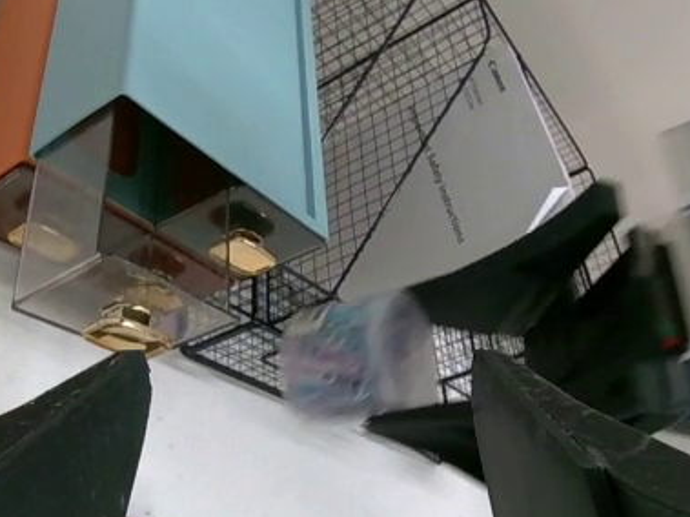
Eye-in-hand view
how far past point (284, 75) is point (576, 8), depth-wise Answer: about 270mm
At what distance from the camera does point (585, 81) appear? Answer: about 822mm
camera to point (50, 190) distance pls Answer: about 331mm
